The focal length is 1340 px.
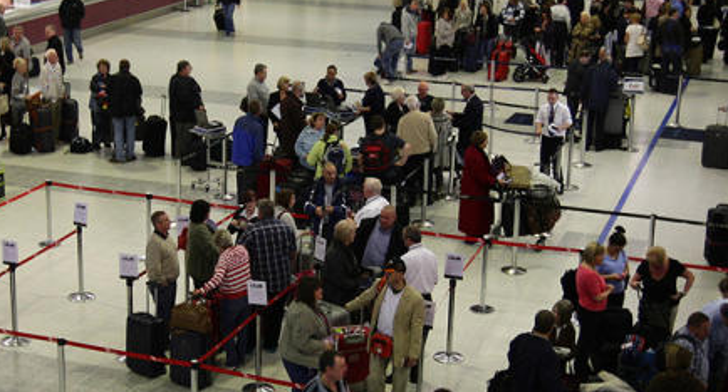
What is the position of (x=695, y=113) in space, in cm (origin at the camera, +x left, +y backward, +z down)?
(-582, -2422, -144)

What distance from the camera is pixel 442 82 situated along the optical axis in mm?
23687

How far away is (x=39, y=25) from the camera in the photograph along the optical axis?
92.1 feet

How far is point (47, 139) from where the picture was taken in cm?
1996

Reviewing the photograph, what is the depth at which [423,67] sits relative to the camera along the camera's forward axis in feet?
90.6

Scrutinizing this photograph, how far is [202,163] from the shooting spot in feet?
62.9

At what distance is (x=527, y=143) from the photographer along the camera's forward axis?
21523mm

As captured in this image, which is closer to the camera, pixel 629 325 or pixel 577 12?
pixel 629 325

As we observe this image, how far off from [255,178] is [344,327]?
5.86m

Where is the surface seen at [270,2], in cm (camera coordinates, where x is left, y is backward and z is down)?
(255, -3675, -525)

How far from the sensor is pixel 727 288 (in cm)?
1079

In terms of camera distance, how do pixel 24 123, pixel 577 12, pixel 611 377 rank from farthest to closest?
pixel 577 12 > pixel 24 123 > pixel 611 377

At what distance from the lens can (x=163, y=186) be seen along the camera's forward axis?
18395 mm

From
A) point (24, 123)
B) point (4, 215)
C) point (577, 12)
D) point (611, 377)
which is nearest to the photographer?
point (611, 377)

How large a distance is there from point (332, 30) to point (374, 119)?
16.3m

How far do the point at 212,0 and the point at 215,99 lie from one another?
12911 mm

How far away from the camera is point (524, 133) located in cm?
2209

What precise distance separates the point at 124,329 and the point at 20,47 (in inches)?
406

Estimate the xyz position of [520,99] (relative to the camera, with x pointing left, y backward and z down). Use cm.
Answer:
(-292, -2549, -179)

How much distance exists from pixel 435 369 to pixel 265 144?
5.63m

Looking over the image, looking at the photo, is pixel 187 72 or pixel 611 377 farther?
pixel 187 72

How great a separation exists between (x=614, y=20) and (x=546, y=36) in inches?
55.4

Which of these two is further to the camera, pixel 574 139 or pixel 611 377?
pixel 574 139
